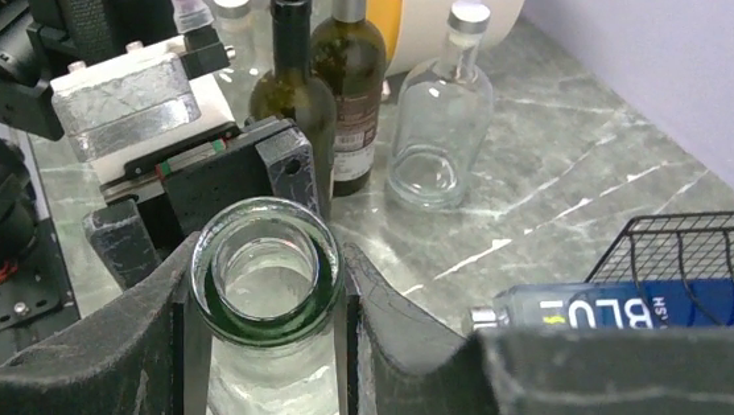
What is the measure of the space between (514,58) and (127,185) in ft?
2.265

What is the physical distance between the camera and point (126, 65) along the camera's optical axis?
6.74 inches

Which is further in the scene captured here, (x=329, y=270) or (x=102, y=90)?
(x=102, y=90)

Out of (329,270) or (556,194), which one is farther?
(556,194)

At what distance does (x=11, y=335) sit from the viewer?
1.668 feet

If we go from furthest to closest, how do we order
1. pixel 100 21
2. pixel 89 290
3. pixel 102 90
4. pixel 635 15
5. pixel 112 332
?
pixel 635 15 > pixel 89 290 > pixel 100 21 > pixel 102 90 > pixel 112 332

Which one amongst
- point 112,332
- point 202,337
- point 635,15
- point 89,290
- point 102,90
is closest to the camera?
point 112,332

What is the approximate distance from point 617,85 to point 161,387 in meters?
0.806

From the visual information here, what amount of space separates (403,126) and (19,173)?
368 millimetres

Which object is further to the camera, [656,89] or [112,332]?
[656,89]

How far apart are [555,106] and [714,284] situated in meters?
0.305

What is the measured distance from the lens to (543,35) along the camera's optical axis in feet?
2.778

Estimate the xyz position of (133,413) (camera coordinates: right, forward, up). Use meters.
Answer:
(-0.030, 0.072, -0.026)

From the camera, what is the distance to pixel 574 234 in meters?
0.647

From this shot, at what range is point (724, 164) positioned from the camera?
2.308 ft

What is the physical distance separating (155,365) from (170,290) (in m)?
0.022

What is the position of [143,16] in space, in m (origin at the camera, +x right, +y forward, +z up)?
(-0.097, 0.236, 0.083)

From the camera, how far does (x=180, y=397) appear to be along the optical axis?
9.7cm

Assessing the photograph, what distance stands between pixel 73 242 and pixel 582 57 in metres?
0.695

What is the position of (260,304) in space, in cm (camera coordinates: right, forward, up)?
(-2.4, 12.9, -2.2)

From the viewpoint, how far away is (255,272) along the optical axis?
13.2 cm

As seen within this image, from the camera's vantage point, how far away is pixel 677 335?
37 millimetres

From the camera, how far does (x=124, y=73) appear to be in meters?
0.169
